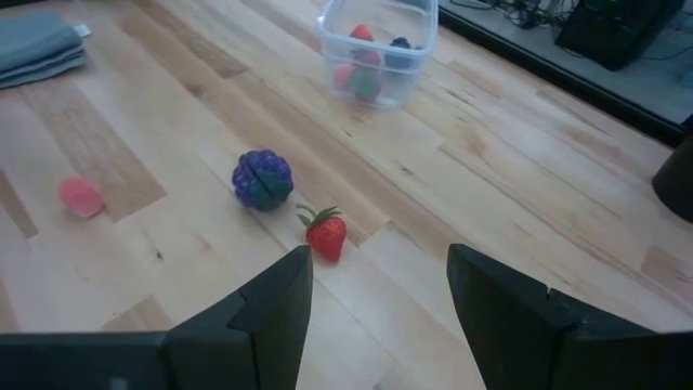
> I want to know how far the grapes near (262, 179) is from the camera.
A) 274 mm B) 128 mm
A
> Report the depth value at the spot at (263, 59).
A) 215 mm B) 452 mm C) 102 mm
B
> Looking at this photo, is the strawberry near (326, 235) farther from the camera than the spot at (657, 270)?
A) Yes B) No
B
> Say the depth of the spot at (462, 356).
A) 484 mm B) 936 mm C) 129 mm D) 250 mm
D
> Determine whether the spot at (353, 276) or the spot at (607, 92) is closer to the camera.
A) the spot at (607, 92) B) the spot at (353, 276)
B
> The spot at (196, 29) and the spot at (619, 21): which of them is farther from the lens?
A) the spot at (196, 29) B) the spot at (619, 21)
B
